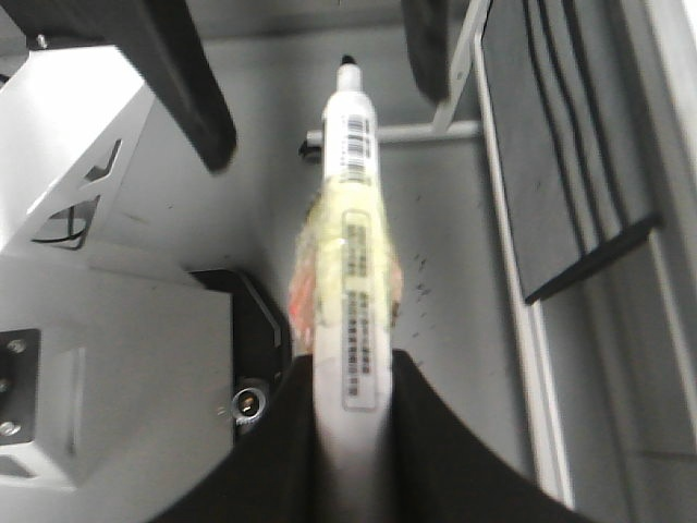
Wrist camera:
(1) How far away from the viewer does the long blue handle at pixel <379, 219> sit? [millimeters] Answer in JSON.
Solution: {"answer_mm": null}
(2) Compare the depth of point <539, 400> and point <260, 277>; which is closer to the camera? Answer in JSON.
Solution: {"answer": "point <539, 400>"}
